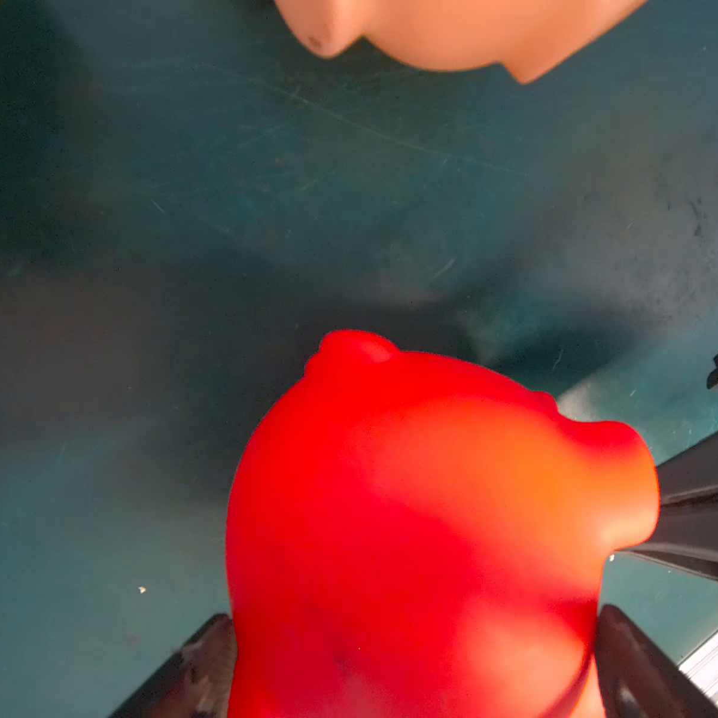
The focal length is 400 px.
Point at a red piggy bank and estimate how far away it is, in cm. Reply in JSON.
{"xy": [432, 512], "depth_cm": 8.2}
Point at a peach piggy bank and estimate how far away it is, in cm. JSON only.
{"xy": [432, 33], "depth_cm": 8.9}
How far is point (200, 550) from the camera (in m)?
0.153
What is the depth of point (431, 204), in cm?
14.8
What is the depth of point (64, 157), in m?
0.111
